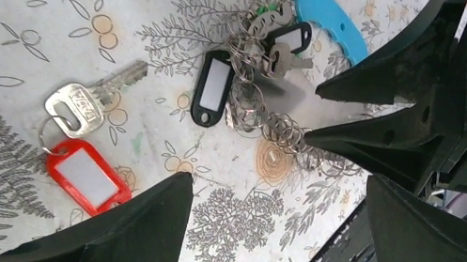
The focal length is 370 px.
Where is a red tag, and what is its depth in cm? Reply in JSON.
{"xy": [78, 166], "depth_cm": 17.0}
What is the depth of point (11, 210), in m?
0.15
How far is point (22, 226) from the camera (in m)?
0.16
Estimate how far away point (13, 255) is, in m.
0.07
